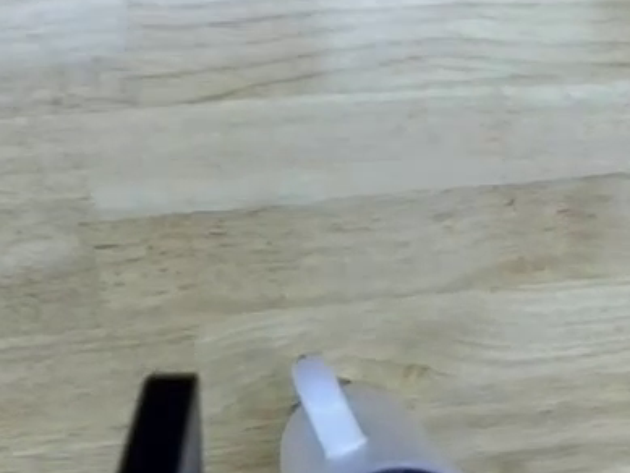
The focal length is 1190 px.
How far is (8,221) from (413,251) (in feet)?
0.630

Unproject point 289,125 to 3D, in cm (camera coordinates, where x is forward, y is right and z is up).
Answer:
(55.7, -1.2, 5.2)

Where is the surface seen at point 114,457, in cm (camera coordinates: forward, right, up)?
(57.7, -9.8, -10.8)

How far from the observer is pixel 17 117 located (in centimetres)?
54.0

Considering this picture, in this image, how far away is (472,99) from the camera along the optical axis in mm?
566

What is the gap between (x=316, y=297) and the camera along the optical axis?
574 mm

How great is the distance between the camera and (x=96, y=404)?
570 millimetres

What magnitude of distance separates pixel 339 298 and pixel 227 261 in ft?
0.189

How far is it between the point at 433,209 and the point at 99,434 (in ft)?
0.640

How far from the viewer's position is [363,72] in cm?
55.6

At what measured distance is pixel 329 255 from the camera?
57.1cm

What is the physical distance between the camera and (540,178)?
577mm

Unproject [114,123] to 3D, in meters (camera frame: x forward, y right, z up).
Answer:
(0.546, -0.092, 0.051)

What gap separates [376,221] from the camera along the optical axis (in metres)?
0.571

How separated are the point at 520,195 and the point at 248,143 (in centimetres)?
13.4

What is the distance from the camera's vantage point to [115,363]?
56.8 cm
